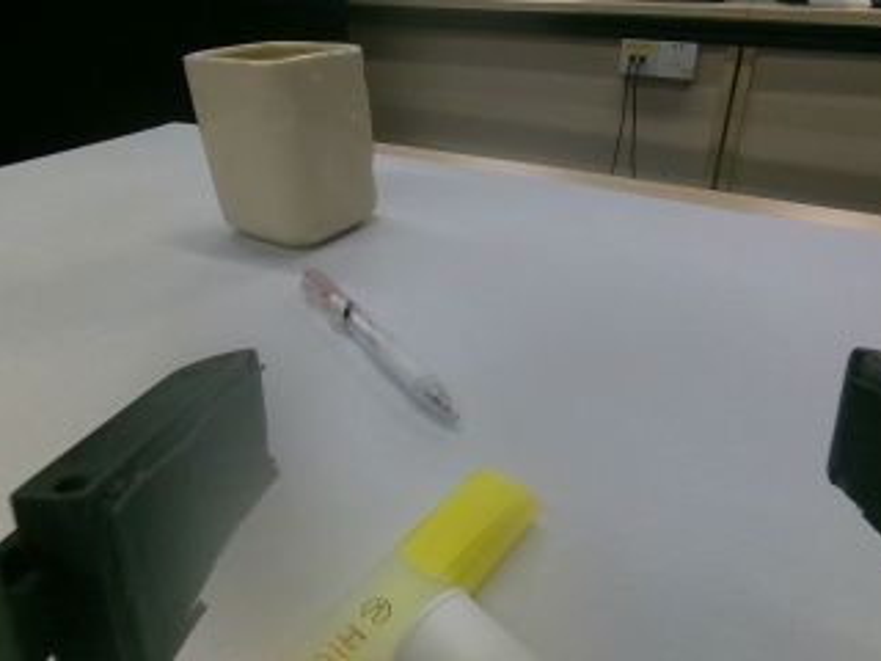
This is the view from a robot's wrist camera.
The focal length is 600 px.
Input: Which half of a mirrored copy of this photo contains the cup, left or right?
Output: right
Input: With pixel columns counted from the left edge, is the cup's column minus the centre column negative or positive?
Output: negative
